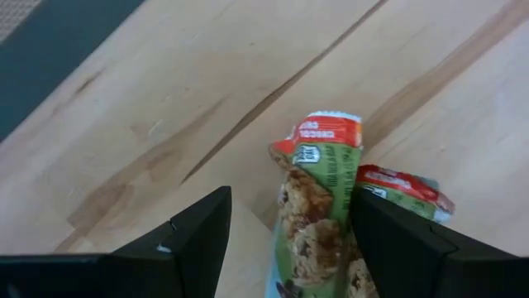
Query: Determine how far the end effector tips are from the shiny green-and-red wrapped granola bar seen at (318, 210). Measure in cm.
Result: 1.8 cm.
